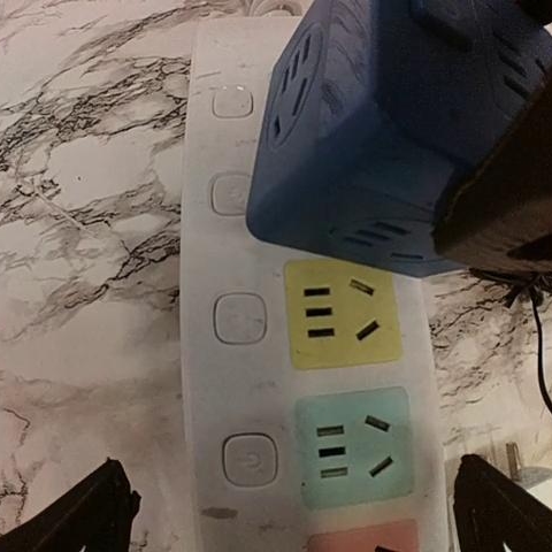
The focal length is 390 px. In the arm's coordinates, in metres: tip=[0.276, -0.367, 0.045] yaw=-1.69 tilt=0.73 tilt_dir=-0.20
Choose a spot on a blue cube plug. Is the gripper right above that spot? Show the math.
Blue cube plug: at (395, 94)
Spot straight below the gripper: (290, 479)
Gap right in the picture ~ 0.009 m
Gap up in the picture ~ 0.058 m
Picture right, in the arm's axes = (cos(yaw), sin(yaw)) = (cos(-1.69), sin(-1.69)) = (-0.119, -0.993)
Picture up, in the arm's axes = (-sin(yaw), cos(yaw)) = (0.993, -0.119)
Move = gap right * picture right + gap up * picture up = 0.009 * (-0.119, -0.993) + 0.058 * (0.993, -0.119) = (0.057, -0.016) m
New position = tip + move = (0.276, -0.367) + (0.057, -0.016) = (0.333, -0.383) m
Length of the move = sqrt(0.057**2 + (-0.016)**2) = 0.059 m
Lined up (within 0.02 m)? 0.059 >= 0.02, so no
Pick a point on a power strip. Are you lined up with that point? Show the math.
Power strip: at (316, 454)
Spot straight below the gripper: (290, 479)
Gap right in the picture ~ 0.008 m
Gap up in the picture ~ 0.007 m
Picture right, in the arm's axes = (cos(yaw), sin(yaw)) = (cos(-1.69), sin(-1.69)) = (-0.119, -0.993)
Picture up, in the arm's axes = (-sin(yaw), cos(yaw)) = (0.993, -0.119)
Move = gap right * picture right + gap up * picture up = 0.008 * (-0.119, -0.993) + 0.007 * (0.993, -0.119) = (0.006, -0.009) m
New position = tip + move = (0.276, -0.367) + (0.006, -0.009) = (0.282, -0.376) m
Length of the move = sqrt(0.006**2 + (-0.009)**2) = 0.011 m
Lined up (within 0.02 m)? 0.011 < 0.02, so yes
